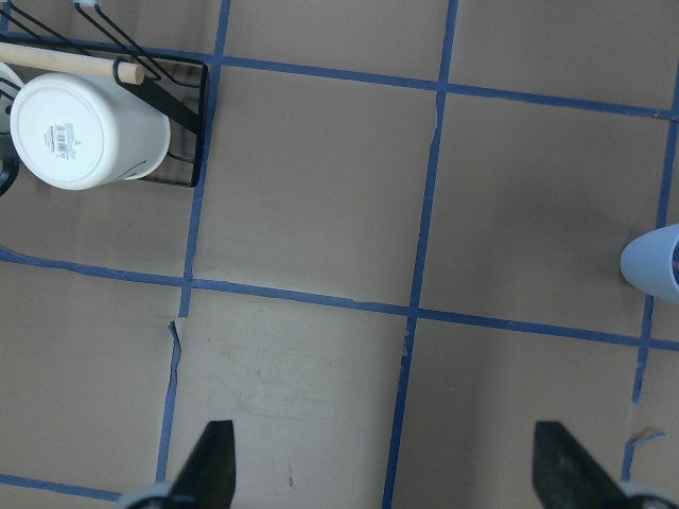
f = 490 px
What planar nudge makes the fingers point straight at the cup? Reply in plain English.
To line the gripper up with the cup, it should move 26.1 cm to the right and 1.9 cm up.
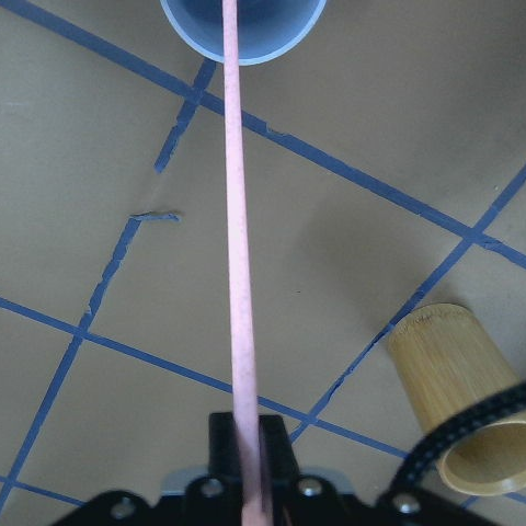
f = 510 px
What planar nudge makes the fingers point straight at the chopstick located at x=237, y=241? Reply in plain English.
To line the gripper up with the chopstick located at x=237, y=241, it should move 0.1 cm to the left and 6.2 cm up.
